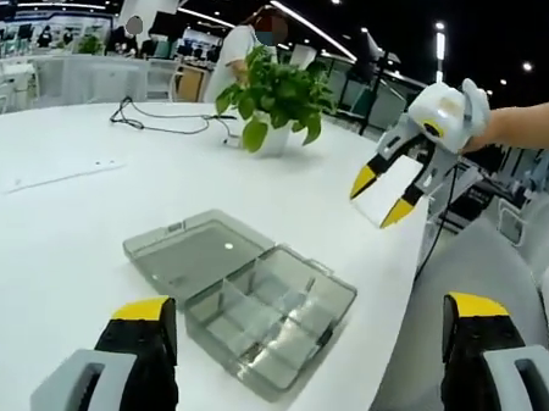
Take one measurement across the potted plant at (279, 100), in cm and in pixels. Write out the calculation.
Real size ~ 27.1 cm
Endpoints: (245, 147), (303, 69)
Size in the image = sqrt((303 - 245)**2 + (147 - 69)**2) = 97 px
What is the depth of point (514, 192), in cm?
223.3
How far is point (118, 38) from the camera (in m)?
2.409
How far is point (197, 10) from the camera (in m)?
4.307
